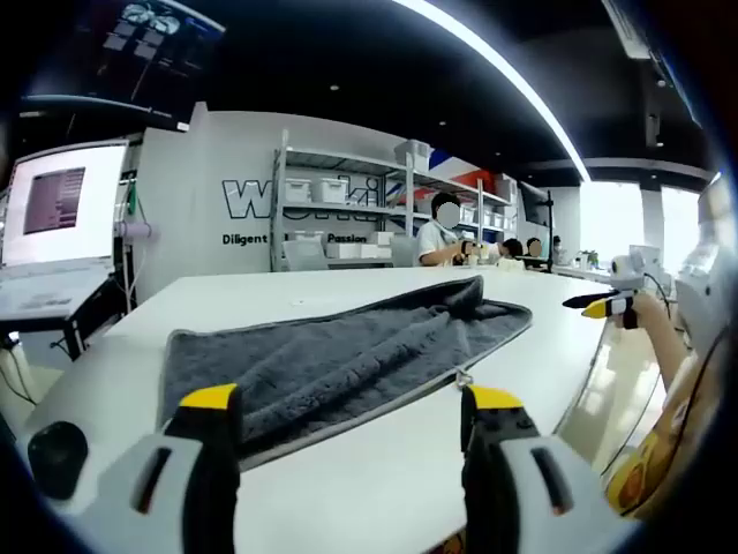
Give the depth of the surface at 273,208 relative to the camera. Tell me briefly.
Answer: The surface at 273,208 has a depth from the camera of 2.484 m.
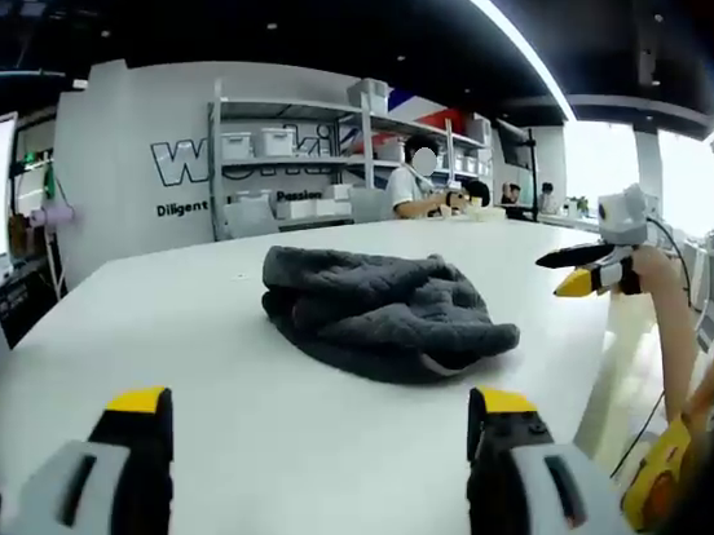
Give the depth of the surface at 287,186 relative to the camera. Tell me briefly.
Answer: The surface at 287,186 has a depth from the camera of 2.775 m.
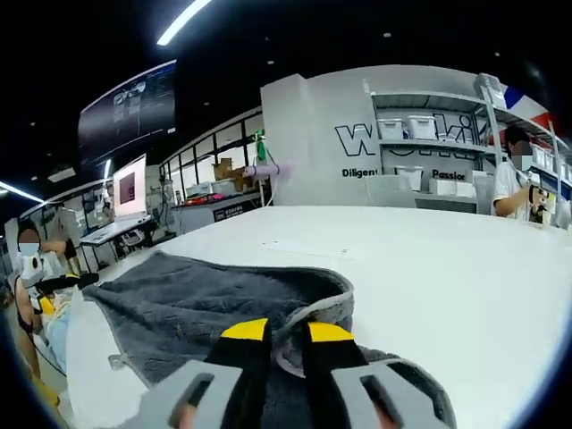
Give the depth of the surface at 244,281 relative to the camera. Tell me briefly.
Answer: The surface at 244,281 has a depth from the camera of 0.315 m.
